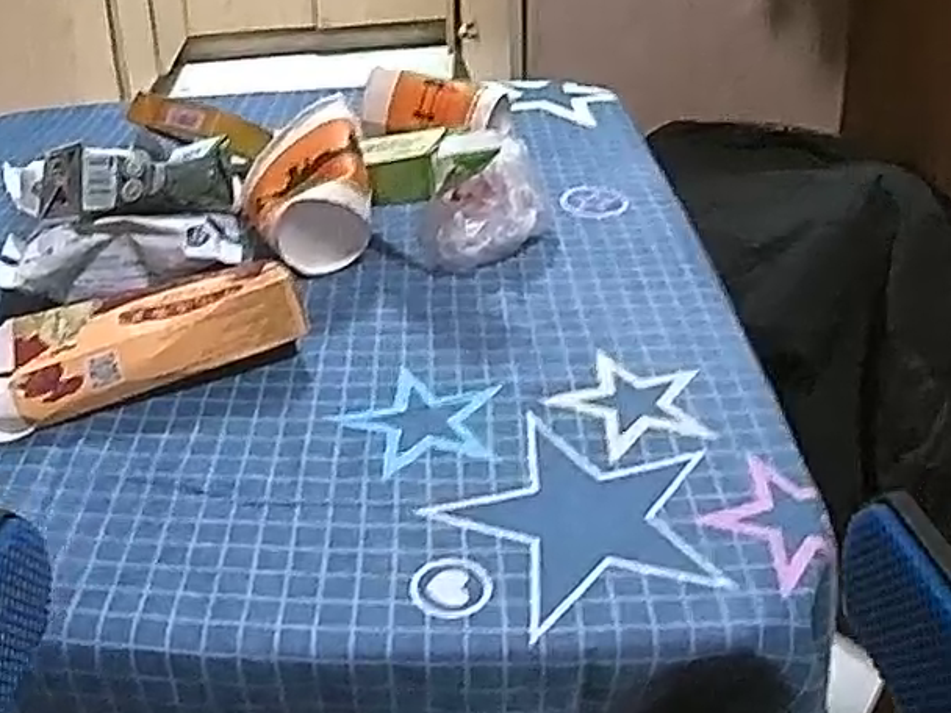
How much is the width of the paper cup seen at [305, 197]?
0.069m

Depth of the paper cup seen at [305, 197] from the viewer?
0.502m

